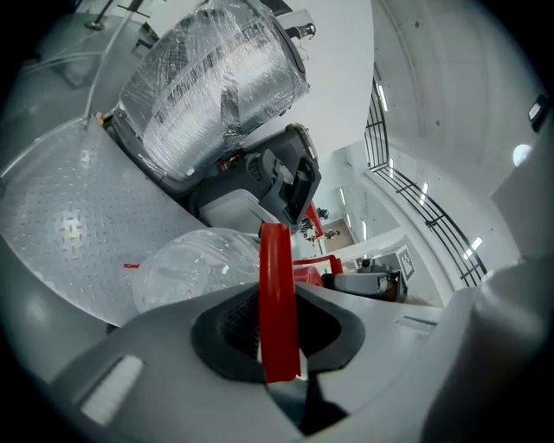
<question>What's the depth to the spot at pixel (338, 287)?</question>
<answer>0.159 m</answer>
<question>What's the depth to the spot at pixel (245, 207)?</question>
<answer>0.693 m</answer>
<question>What's the depth to the spot at pixel (167, 193)?</question>
<answer>0.615 m</answer>
<question>What's the depth to the spot at pixel (370, 193)?</question>
<answer>3.309 m</answer>
